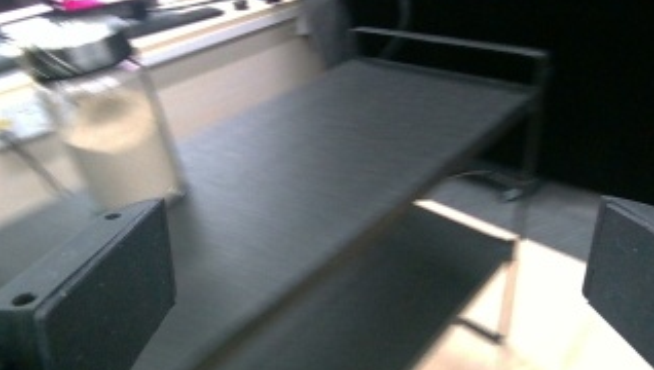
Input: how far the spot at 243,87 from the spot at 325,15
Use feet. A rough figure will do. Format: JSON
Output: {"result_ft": 2}
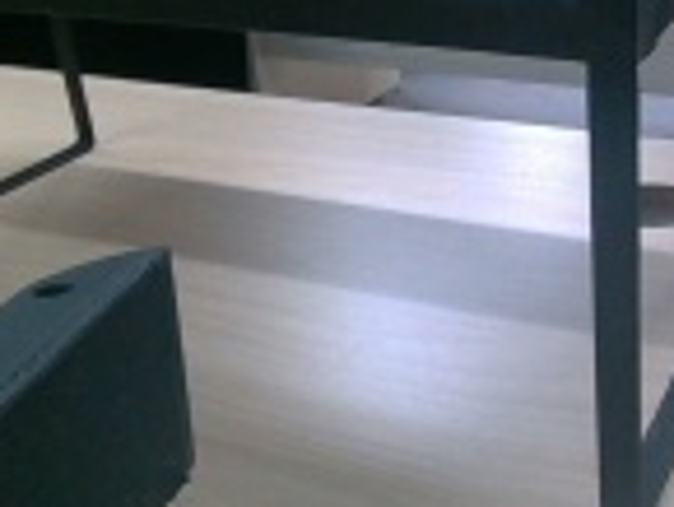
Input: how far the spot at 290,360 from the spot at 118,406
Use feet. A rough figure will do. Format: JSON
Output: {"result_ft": 1}
